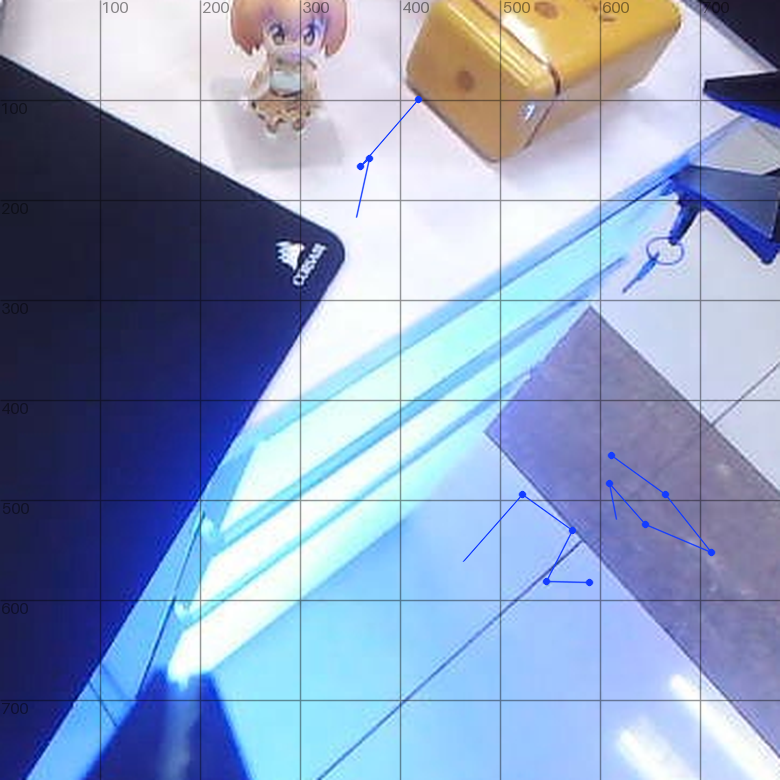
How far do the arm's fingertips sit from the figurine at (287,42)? About 40.1 centimetres
